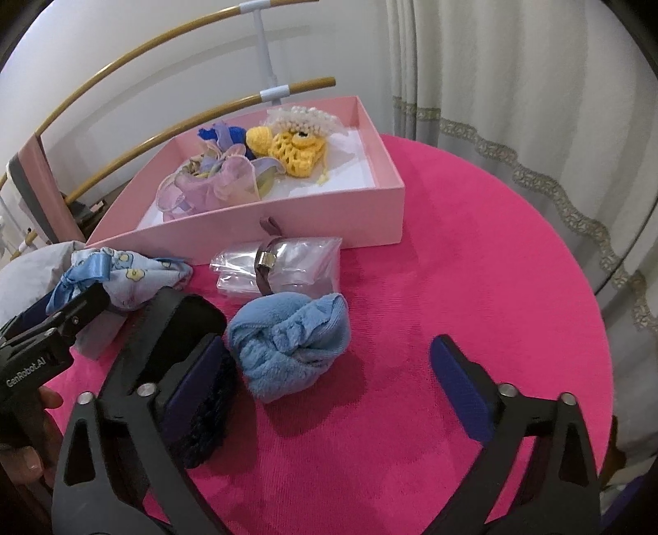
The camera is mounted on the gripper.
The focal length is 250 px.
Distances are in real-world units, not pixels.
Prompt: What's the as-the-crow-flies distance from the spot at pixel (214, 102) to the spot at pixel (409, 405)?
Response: 1565 millimetres.

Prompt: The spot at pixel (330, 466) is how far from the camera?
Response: 93 millimetres.

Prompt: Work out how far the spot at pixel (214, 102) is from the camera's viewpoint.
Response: 1115 millimetres.

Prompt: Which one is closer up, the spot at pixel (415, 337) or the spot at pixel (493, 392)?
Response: The spot at pixel (493, 392).

